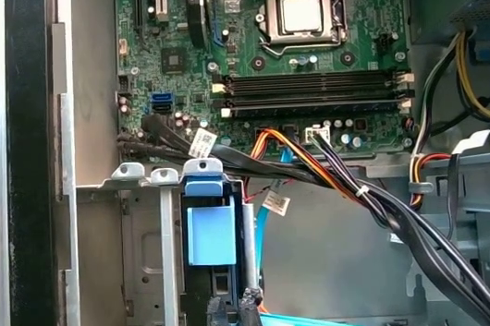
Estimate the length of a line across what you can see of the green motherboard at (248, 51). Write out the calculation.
Physical size ≈ 24.3 cm
Opposite edges: (117, 51), (406, 51)
Size in pixels = 406 − 117 = 289 px
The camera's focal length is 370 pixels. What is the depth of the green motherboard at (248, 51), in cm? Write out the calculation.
Distance = focal length × physical size / size in pixels = 370 × 24.3 / 289 = 31.1 cm
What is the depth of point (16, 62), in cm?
15.3
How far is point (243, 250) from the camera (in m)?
0.173
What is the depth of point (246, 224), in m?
0.174
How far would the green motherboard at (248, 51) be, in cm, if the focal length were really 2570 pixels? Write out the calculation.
Distance = focal length × physical size / size in pixels = 2570 × 24.3 / 289 = 216.1 cm
